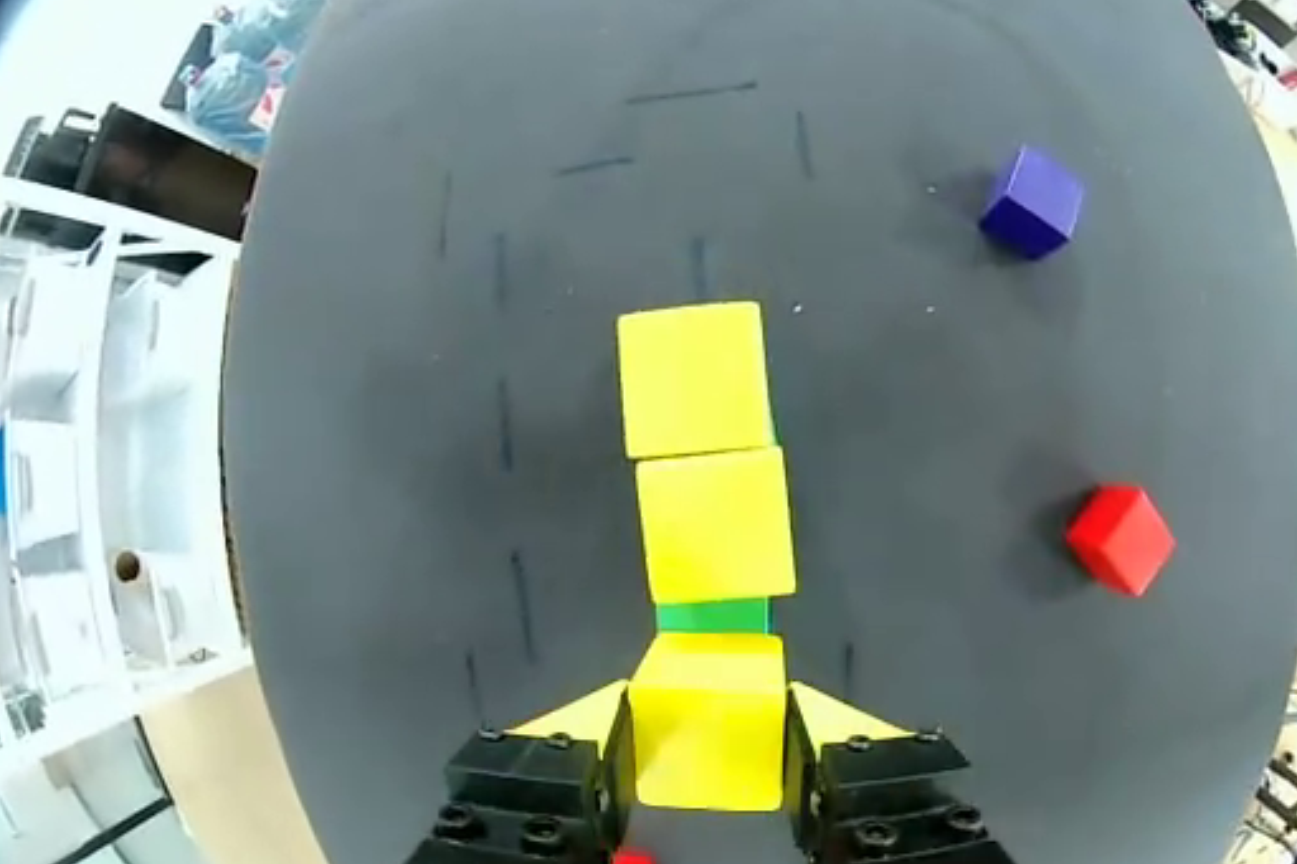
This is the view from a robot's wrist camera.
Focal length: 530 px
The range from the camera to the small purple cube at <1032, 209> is 14.6 centimetres.
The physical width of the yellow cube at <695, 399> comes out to 3.0 centimetres.
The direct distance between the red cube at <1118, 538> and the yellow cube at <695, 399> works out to 16.1 centimetres.
